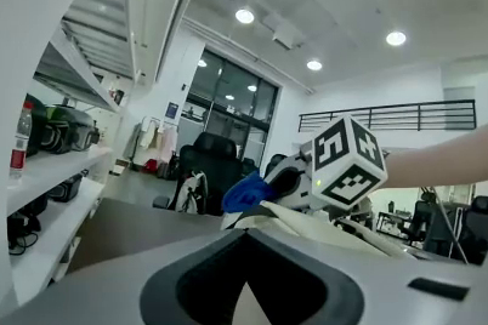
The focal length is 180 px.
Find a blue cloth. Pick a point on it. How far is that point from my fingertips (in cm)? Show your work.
Where the fingertips would meet: at (255, 223), depth: about 11.0 cm
Blue cloth: at (251, 190), depth: about 26.2 cm
Ahead = object depth - fingertip depth = 26.2 - 11.0 = 15.2 cm
Right of the fingertips: about 0.5 cm
Down from the fingertips: about 2.3 cm
Straight-line distance = sqrt(ahead^2 + right^2 + down^2) = sqrt(15.2^2 + 0.5^2 + 2.3^2) = 15.4 cm
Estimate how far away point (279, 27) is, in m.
4.96
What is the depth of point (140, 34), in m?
2.66
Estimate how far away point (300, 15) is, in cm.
485.2
